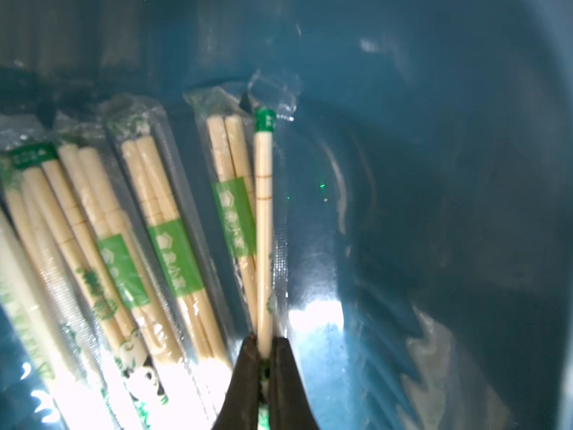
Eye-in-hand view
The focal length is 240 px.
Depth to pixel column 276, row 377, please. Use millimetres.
73 millimetres
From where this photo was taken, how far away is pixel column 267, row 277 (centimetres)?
8.3 centimetres
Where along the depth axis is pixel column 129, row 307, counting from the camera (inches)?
3.2 inches
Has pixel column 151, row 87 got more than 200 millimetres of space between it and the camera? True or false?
false
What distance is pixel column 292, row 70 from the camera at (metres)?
0.073 metres
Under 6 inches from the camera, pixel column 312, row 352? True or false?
true
